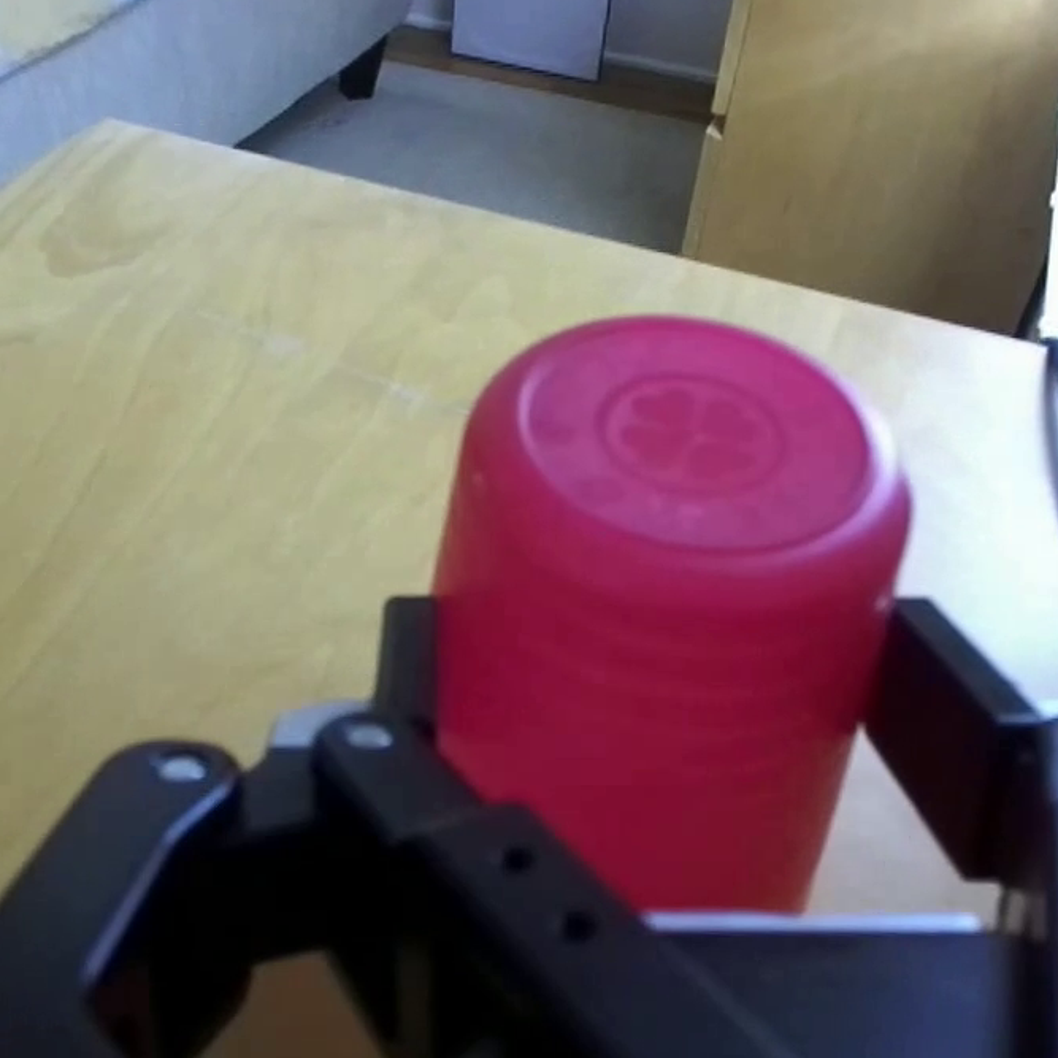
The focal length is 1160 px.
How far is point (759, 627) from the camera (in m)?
0.130
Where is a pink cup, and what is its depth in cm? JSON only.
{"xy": [674, 608], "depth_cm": 12.8}
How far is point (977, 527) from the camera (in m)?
0.275
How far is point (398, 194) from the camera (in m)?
0.382
